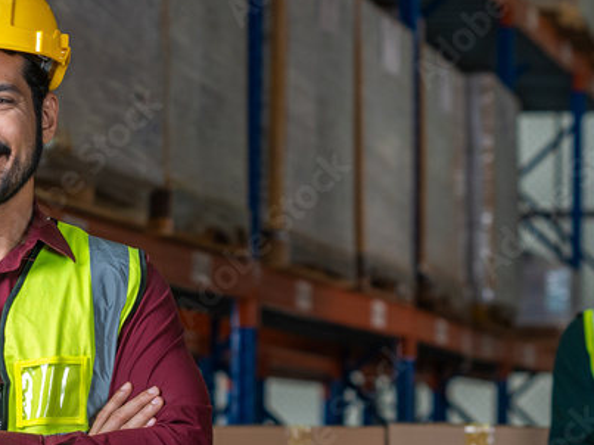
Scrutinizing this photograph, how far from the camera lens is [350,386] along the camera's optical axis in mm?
10880

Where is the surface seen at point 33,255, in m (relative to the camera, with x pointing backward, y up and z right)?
(-2.41, -0.05, -0.40)

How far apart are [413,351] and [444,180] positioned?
0.91 m

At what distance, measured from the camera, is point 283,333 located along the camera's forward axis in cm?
1004

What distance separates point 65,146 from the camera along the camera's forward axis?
4326mm

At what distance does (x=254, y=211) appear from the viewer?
6107mm

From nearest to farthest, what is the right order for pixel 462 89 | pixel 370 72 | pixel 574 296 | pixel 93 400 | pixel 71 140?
pixel 93 400 → pixel 71 140 → pixel 370 72 → pixel 462 89 → pixel 574 296

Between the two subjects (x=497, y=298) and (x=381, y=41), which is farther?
(x=497, y=298)

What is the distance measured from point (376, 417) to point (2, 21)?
926cm

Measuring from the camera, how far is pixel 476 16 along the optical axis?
9989 mm

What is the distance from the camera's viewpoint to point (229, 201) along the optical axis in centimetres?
561

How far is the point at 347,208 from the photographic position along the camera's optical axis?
6693mm

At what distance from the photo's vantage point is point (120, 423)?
234 centimetres

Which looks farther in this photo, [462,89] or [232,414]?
[462,89]

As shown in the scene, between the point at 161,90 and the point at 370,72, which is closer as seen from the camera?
the point at 161,90

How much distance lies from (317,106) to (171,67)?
146cm

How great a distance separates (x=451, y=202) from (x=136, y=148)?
3.75 meters

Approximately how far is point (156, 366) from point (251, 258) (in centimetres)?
363

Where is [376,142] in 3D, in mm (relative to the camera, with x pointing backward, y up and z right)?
(-7022, 362, 359)

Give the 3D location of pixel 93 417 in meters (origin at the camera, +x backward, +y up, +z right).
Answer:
(-2.37, -0.29, -0.30)

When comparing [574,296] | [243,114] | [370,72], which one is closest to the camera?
[243,114]

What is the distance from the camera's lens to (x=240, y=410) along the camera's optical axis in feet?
20.4

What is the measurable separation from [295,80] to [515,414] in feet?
35.2
